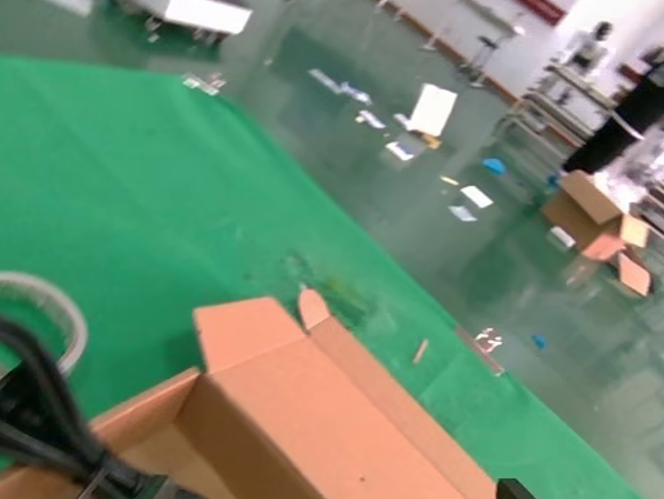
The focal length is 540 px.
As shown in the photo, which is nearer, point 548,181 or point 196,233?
point 196,233

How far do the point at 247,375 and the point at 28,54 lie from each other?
209.4cm

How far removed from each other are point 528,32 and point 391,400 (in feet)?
23.529

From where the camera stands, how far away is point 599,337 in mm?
3251

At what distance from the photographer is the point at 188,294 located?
45.2 centimetres

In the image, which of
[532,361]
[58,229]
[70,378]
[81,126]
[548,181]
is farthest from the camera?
[548,181]

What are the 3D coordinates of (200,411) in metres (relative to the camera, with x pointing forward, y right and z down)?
(0.338, -0.084, 0.104)

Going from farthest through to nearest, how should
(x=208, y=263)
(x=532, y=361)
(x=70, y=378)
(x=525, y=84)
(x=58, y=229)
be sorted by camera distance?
(x=525, y=84) > (x=532, y=361) > (x=208, y=263) > (x=58, y=229) > (x=70, y=378)

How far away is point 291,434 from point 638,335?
3.887 meters

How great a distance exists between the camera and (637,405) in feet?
9.423

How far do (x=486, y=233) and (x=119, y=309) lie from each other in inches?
126.79

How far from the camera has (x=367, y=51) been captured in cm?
506.6

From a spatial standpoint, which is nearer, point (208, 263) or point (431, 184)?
point (208, 263)

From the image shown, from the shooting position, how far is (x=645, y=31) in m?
6.343

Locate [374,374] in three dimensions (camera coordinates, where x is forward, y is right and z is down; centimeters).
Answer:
(50.4, 3.9, 11.7)

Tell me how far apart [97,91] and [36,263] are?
0.993 feet

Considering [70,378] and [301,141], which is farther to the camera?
[301,141]

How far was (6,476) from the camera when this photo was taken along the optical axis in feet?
0.744

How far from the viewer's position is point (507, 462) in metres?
0.520

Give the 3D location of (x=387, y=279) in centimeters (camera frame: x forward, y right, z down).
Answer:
(65.6, 6.7, 3.6)

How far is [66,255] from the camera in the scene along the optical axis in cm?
40.8

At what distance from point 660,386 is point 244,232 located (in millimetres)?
3450

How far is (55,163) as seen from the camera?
48.2 centimetres
